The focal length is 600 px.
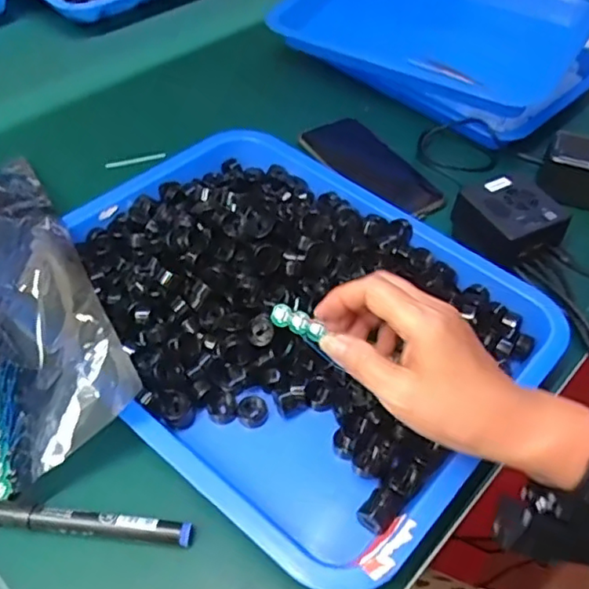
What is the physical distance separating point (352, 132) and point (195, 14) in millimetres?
350

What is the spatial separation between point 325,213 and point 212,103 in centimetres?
29.7

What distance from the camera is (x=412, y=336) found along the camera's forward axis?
0.334 metres

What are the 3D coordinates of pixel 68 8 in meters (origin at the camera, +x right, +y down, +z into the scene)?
(-0.276, -0.350, 0.780)

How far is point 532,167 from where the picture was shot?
24.84 inches

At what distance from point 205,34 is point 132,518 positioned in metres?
0.721

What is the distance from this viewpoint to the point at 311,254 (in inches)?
18.41

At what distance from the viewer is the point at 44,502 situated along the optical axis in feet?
1.237

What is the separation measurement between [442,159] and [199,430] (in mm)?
400

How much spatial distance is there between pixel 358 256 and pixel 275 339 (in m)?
0.109

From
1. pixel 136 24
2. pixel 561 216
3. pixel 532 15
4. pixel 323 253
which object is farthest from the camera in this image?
pixel 136 24

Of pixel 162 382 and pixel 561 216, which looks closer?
pixel 162 382

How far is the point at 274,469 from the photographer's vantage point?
41.4 centimetres

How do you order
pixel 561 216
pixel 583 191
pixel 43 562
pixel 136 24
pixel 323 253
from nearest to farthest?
pixel 43 562 → pixel 323 253 → pixel 561 216 → pixel 583 191 → pixel 136 24

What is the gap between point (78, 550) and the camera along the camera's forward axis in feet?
1.219

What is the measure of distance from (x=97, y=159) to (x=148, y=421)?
0.456m

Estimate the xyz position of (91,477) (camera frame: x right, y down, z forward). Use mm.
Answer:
(-131, 119, 389)

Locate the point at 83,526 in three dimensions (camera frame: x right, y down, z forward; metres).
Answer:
(-0.129, 0.142, 0.365)

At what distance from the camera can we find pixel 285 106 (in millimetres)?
773

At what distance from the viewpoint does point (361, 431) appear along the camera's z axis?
416mm

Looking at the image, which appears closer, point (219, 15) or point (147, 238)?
point (147, 238)

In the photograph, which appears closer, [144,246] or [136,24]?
[144,246]

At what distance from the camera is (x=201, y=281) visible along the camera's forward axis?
457 mm
